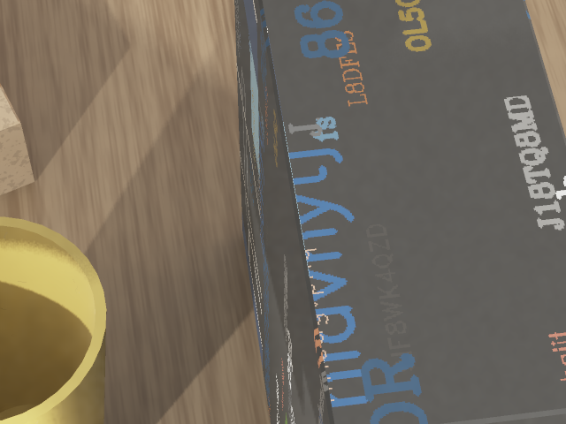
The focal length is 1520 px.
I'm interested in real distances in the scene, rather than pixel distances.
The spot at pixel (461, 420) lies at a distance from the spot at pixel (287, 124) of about 3.1 inches.
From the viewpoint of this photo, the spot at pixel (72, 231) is 21.5 inches away.
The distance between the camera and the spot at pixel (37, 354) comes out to 18.9 inches.
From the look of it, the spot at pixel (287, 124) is 13.1 inches from the camera.
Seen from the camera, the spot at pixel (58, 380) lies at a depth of 19.3 inches.
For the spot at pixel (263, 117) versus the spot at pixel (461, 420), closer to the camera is the spot at pixel (461, 420).
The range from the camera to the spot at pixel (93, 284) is 16.6 inches.
